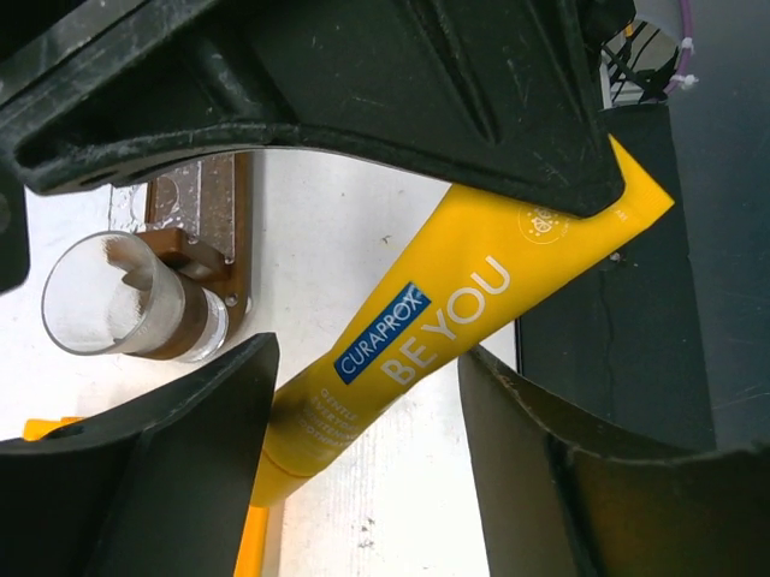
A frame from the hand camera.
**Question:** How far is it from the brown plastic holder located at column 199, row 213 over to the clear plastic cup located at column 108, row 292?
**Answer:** 8.6 cm.

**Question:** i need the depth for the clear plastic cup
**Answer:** 34.0 cm.

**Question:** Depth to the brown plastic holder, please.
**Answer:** 34.7 cm.

